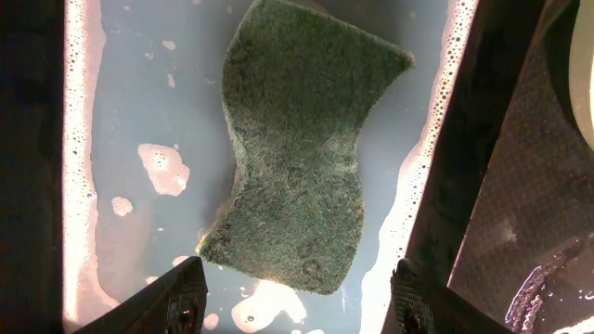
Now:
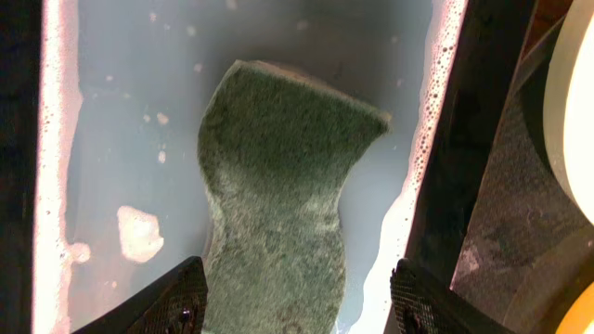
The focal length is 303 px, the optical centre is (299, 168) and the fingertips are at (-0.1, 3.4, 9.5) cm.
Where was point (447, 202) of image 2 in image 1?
[468, 144]
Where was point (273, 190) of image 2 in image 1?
[296, 125]
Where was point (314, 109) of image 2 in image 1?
[338, 42]
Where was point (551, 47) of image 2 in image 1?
out of view
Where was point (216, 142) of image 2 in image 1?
[240, 77]
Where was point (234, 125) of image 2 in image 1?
[258, 60]
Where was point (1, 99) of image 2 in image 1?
[30, 31]
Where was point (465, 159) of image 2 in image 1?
[488, 99]
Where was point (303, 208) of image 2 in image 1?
[324, 146]
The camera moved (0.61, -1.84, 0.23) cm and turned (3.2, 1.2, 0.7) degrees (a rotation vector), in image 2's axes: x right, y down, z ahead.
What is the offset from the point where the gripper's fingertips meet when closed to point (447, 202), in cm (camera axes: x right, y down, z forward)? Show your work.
Match in image 1: (468, 144)
Lens distortion: small
With the camera's turn undone = (468, 144) rotated by (-3.2, -1.2, -0.7) degrees = (459, 159)
Shift in y = 159 - 202 = -43 px
Pixels from centre = 159 - 168 = -9 px
Depth = (focal length · move down - pixels from centre · move ahead) / shift = (303 · (-1.84) - (-9) · 0.23) / (-43) = (-557.52 - (-2.07)) / (-43) = -555.45 / (-43) = 12.9 cm
Right of the camera = (x - centre x) · depth / focal length = (447 - 299) · 12.9 / 303 = 6.3 cm
Down from the camera = (y - centre y) · depth / focal length = (202 - 168) · 12.9 / 303 = 1.4 cm
Offset = (right, down, depth) - fingertips = (6.3, 1.4, 12.9) - (-0.1, 3.4, 9.5) = (6.4, -2.0, 3.4) cm
Would closing now pinch that exact spot? no
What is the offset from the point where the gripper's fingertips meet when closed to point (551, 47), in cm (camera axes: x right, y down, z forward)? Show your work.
Match in image 1: out of view, so can't triangulate
Estimated depth ≈ 13.4 cm
Right of the camera ≈ 11.3 cm
Down from the camera ≈ -5.4 cm
Offset = (right, down, depth) - fingertips = (11.3, -5.4, 13.4) - (-0.1, 3.4, 9.5) = (11.4, -8.8, 3.9) cm
Would closing now pinch that exact spot? no
